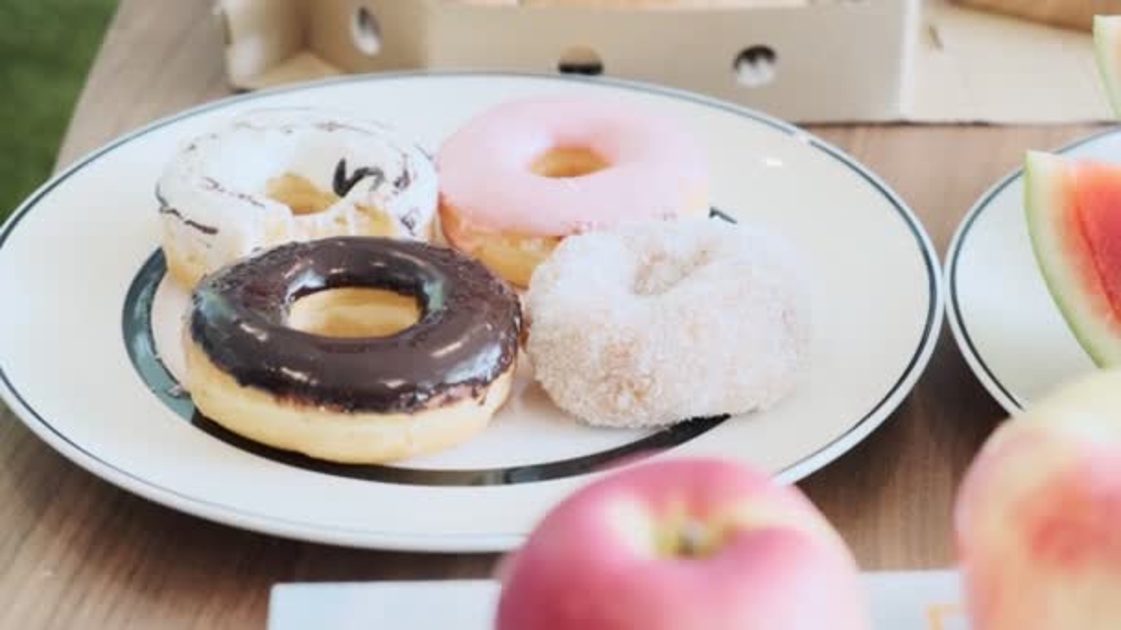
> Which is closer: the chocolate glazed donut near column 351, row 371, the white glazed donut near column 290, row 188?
chocolate glazed donut
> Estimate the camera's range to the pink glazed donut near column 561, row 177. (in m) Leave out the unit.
0.759
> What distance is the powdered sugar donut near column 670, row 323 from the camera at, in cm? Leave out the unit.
64.4
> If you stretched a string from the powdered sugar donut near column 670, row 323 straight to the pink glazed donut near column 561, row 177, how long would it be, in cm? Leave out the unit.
12.7
